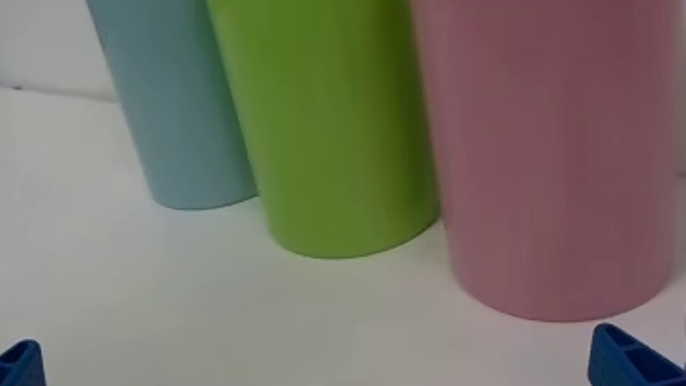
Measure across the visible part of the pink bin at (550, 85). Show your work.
True size ≈ 14.1 cm
Edges: (432, 134), (676, 103)
Size in the image = √((676 − 432)² + (134 − 103)²) = 246 px
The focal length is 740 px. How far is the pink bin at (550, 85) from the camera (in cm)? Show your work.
Distance = focal length × true size / size in the image = 740 × 14.1 / 246 = 42.4 cm
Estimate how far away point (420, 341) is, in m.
0.467
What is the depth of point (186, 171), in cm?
67.0
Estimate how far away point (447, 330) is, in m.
0.472
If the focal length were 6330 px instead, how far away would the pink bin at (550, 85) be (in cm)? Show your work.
Distance = focal length × true size / size in the image = 6330 × 14.1 / 246 = 362.8 cm
